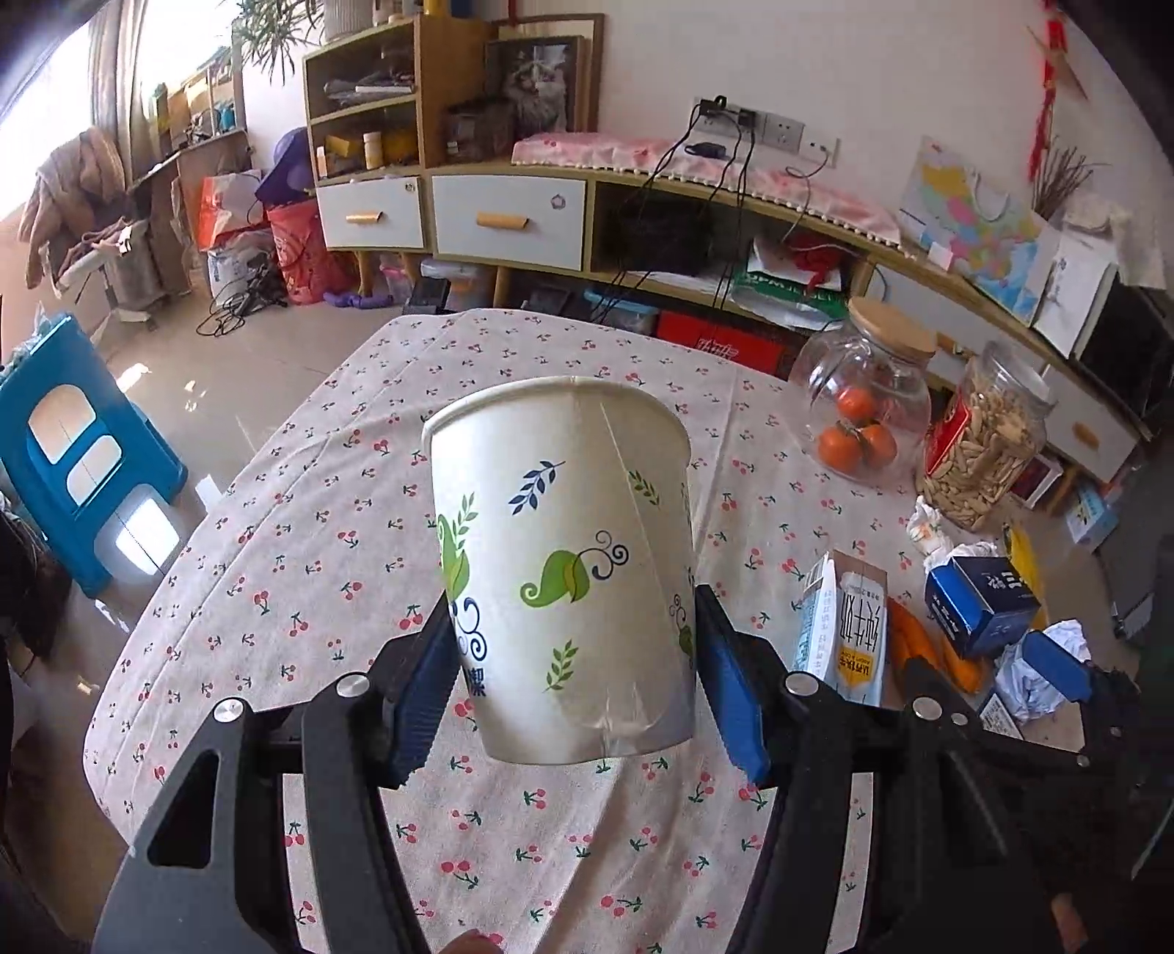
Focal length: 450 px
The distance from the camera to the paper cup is 91 mm.
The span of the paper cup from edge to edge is 58 mm.
